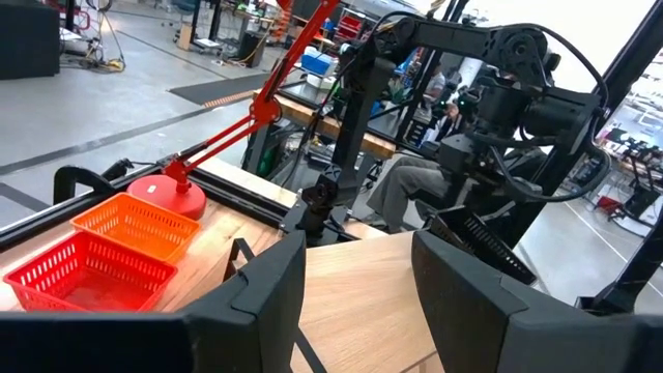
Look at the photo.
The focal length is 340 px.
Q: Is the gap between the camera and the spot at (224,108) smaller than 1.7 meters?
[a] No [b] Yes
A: a
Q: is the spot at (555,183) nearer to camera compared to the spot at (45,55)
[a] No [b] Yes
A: b
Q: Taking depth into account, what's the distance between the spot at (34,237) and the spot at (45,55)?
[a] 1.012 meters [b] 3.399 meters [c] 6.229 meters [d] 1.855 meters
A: b
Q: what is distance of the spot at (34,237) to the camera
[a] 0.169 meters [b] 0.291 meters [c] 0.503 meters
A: c
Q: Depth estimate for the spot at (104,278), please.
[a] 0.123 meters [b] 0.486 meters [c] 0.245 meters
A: b
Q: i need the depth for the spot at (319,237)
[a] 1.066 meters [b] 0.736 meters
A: b
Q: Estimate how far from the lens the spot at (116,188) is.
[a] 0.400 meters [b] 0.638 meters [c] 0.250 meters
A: b
